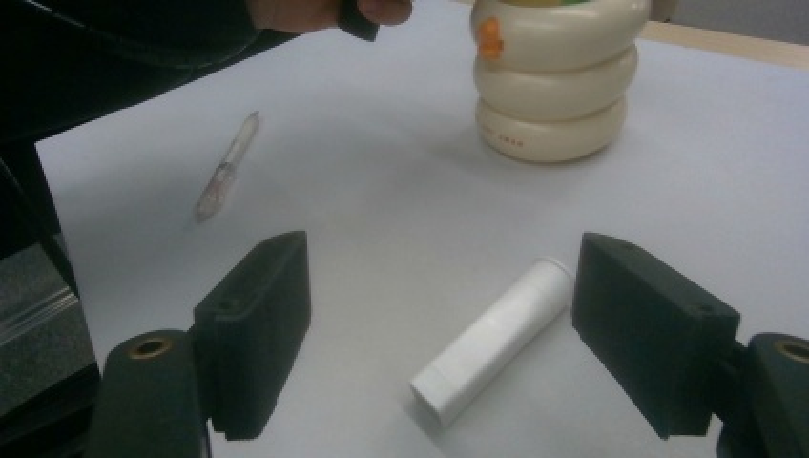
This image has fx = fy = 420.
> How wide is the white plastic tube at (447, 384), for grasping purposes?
0.8 inches
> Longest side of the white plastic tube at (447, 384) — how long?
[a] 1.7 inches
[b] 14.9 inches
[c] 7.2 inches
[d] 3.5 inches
[d] 3.5 inches
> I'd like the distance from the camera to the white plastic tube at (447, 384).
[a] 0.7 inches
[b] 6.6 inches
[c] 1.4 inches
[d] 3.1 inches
[b] 6.6 inches
